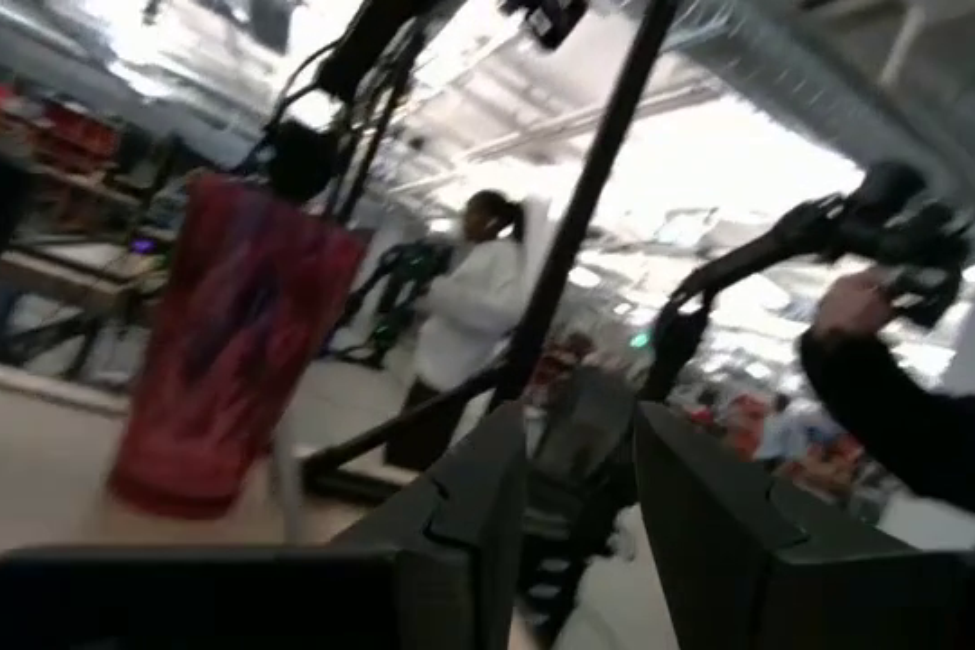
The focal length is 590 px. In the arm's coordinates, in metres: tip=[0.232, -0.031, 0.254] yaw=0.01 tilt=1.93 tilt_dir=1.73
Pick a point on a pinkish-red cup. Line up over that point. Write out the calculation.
Pinkish-red cup: at (228, 343)
Where the gripper would land: below the picture
Gap right in the picture ≈ -0.149 m
Gap up in the picture ≈ 0.160 m
Picture right, in the arm's axes = (cos(yaw), sin(yaw)) = (cos(0.01), sin(0.01)) = (1.000, 0.010)
Picture up, in the arm's axes = (-sin(yaw), cos(yaw)) = (-0.010, 1.000)
Move = gap right × picture right + gap up × picture up = -0.149 × (1.000, 0.010) + 0.160 × (-0.010, 1.000) = (-0.151, 0.159) m
Goal = tip + move = (0.232, -0.031) + (-0.151, 0.159) = (0.081, 0.128) m
Length of the move = √((-0.151)² + 0.159²) = 0.219 m
Already lined up (within 0.02 m)? 0.219 ≥ 0.02, so no
